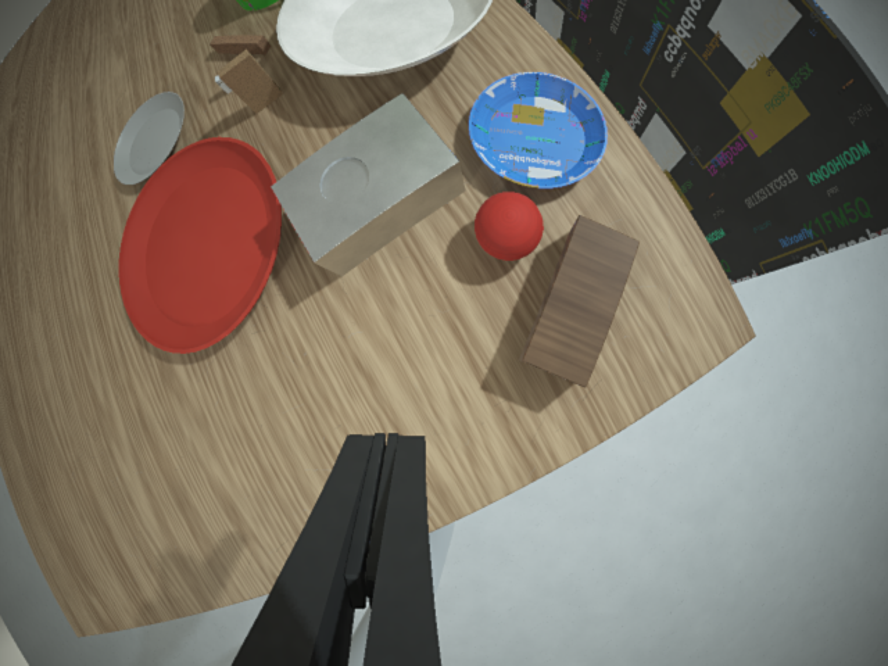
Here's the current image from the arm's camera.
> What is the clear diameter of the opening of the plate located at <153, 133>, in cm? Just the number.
13
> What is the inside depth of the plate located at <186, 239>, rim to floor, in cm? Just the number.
2
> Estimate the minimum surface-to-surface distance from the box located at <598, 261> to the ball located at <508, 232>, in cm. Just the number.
2
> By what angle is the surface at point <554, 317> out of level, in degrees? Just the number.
0
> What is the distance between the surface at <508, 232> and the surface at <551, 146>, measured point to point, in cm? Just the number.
12
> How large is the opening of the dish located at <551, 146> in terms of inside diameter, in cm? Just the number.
12
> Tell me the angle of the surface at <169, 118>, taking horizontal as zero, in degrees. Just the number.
1
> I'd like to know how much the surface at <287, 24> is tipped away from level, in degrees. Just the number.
59
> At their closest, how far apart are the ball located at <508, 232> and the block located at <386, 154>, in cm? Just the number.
3
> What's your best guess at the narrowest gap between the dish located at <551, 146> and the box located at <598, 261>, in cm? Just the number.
3
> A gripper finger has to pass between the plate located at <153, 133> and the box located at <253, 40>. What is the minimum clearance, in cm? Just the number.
8
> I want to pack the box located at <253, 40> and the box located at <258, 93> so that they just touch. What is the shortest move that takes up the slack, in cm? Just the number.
7
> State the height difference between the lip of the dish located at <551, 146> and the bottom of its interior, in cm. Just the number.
2
